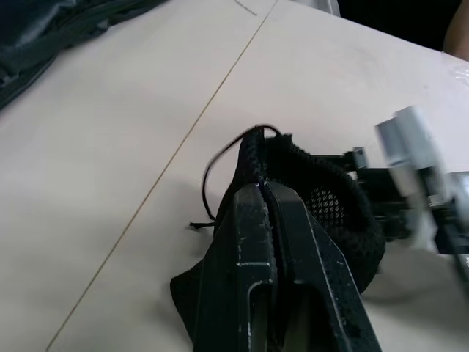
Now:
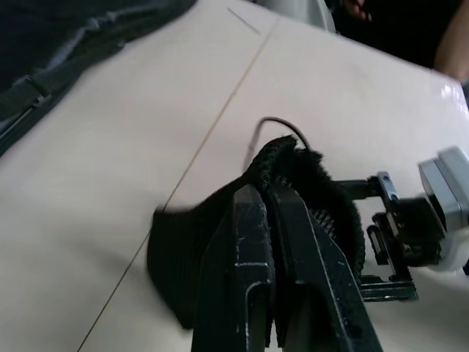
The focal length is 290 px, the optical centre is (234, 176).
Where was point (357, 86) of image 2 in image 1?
[363, 69]
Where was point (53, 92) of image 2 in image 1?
[22, 71]
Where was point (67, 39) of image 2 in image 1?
[38, 15]
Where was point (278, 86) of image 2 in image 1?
[275, 68]
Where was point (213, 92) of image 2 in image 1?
[205, 75]
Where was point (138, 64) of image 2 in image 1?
[124, 46]
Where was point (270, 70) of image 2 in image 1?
[268, 52]
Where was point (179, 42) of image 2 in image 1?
[168, 24]
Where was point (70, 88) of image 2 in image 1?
[47, 71]
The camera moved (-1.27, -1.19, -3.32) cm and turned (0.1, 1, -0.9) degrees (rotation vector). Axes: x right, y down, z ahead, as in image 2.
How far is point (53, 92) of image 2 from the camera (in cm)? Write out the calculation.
Same point in image 1: (22, 71)
Lens distortion: too large to triangulate
Depth by eye ≈ 28.5 cm
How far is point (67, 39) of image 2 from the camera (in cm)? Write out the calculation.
Same point in image 1: (38, 15)
Lens distortion: small
Corrected for the turn = (38, 15) rotated by (-0.1, -1, 0.9) degrees = (33, 11)
Shift in x = 33 - 67 = -34 px
Pixels from centre = 33 - 234 = -201 px
Depth = (focal length * move right - pixels from centre * move ahead) / shift = (290 * (-1.27) - (-201) * (-3.32)) / (-34) = (-368.3 - 667.32) / (-34) = -1035.62 / (-34) = 30.5 cm
